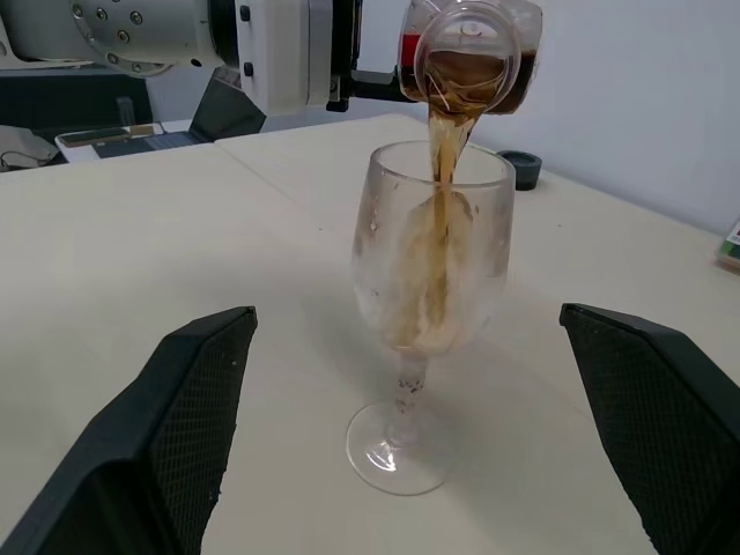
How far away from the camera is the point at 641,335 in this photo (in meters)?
0.077

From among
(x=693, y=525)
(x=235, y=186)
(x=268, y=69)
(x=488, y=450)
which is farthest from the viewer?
(x=235, y=186)

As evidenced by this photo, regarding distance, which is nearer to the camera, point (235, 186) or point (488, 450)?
point (488, 450)

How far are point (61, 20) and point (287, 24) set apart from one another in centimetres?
13.5

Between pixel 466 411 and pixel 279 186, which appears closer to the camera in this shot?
pixel 466 411

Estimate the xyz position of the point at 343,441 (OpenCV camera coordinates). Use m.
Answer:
(-0.012, 0.097, 0.270)

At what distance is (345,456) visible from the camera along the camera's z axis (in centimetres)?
26.2

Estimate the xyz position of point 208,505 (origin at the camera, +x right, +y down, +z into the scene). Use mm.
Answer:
(-25, 37, 73)

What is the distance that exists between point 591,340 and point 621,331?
1.1cm

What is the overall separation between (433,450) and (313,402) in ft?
0.263

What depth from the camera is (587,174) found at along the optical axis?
65.9 centimetres

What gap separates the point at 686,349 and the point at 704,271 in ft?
1.647

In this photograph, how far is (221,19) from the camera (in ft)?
0.728

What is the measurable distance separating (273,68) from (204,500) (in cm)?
16.6

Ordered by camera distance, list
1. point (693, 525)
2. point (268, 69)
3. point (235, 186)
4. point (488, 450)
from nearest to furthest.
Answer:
point (693, 525)
point (268, 69)
point (488, 450)
point (235, 186)

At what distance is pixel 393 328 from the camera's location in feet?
0.725

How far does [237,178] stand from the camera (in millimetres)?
603

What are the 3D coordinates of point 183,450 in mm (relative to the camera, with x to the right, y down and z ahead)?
(-26, 25, 65)

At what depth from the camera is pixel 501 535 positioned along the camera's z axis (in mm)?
228

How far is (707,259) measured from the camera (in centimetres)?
49.4

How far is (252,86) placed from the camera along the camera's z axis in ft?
0.650

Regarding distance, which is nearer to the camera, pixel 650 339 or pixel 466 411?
pixel 650 339

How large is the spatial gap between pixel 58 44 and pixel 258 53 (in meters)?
0.126
